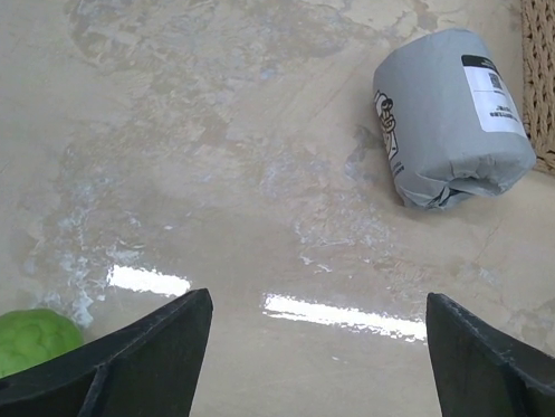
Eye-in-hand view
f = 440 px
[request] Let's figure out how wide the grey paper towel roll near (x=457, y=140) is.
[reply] Around 10.6 cm, I'd say.
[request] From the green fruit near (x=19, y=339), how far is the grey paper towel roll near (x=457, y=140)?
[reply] Best guess: 31.1 cm.
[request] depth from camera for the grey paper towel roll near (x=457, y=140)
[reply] 32.6 cm or so.
